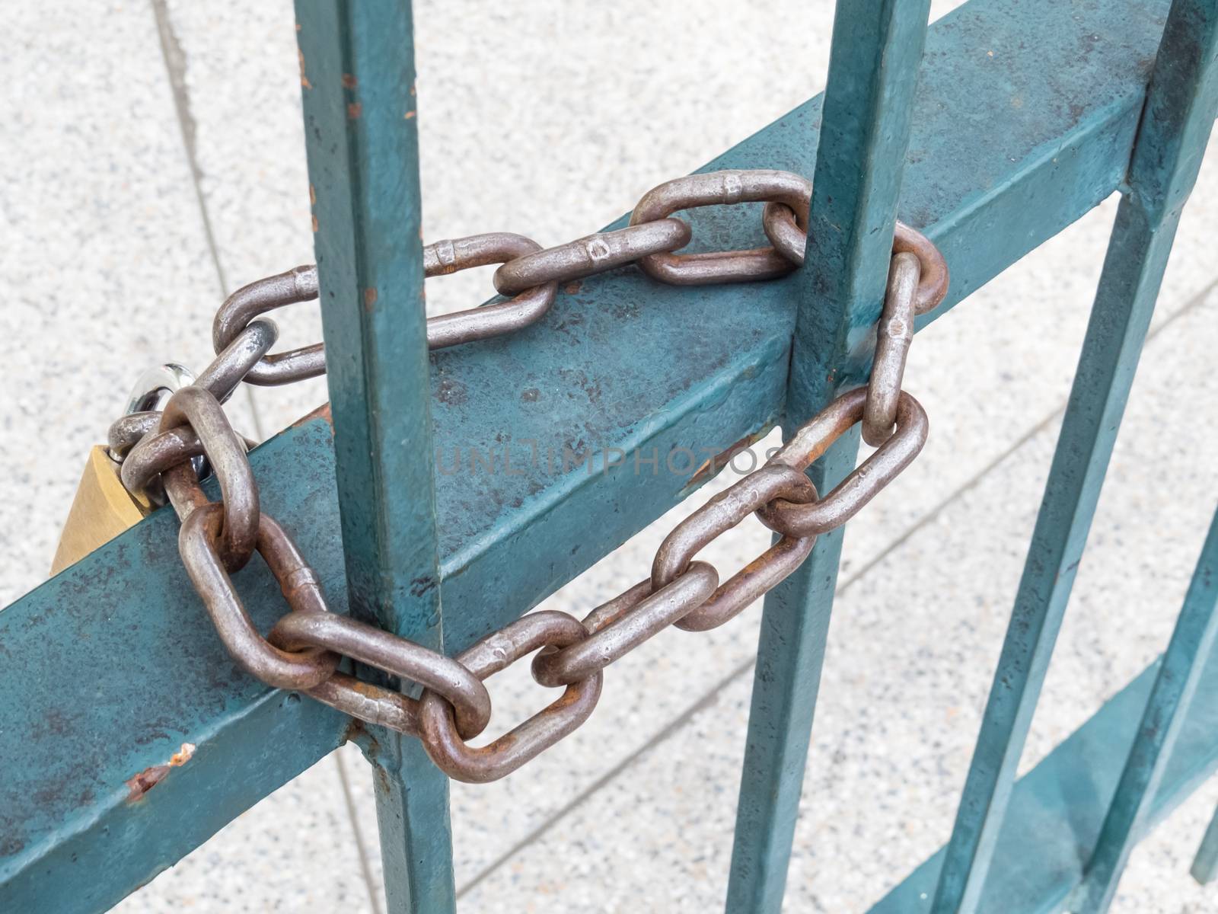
farther of the spot at pixel (378,436) and the brass padlock: brass padlock
the spot at pixel (591,368) observed depth (centimeters): 49
camera-to-spot at pixel (639,394) distance (centimeters): 48
the spot at pixel (164,637) distance from lens (centimeters): 44
